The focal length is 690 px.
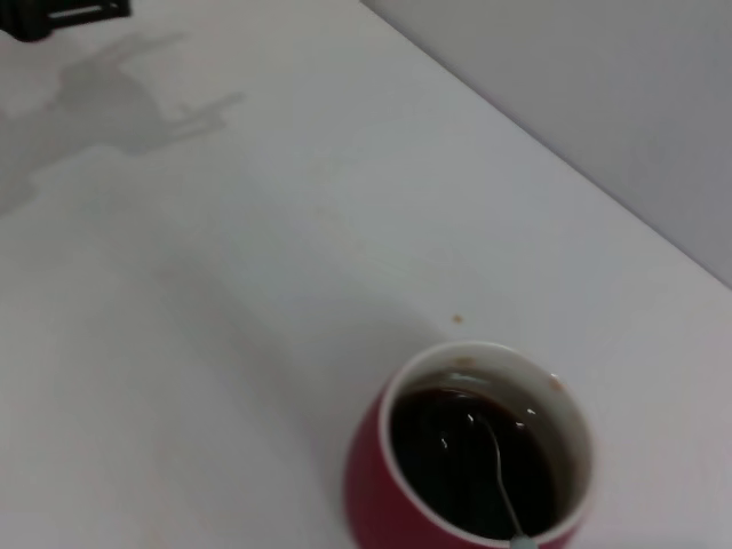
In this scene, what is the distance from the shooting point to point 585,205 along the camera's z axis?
43.1 cm

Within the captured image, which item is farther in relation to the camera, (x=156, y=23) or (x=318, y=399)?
(x=156, y=23)

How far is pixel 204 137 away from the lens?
41.7 centimetres

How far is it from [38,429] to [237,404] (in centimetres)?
8.5

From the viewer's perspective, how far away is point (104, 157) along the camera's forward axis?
39.7 cm

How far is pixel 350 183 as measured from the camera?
414 millimetres

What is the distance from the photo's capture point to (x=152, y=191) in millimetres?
388

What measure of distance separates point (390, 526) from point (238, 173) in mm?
234

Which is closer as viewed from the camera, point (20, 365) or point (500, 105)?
point (20, 365)

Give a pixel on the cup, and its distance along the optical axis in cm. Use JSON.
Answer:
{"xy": [378, 503], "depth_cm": 24.9}

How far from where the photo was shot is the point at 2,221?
0.363 meters

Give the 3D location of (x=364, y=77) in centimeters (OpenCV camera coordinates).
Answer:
(-0.6, -13.5, 47.0)

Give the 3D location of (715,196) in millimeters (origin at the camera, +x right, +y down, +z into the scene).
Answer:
(182, -43, 374)

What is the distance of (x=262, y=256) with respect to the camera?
1.228ft

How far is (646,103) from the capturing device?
37.4 centimetres

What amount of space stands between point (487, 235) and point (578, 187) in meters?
0.077

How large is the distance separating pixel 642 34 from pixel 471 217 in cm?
13.1
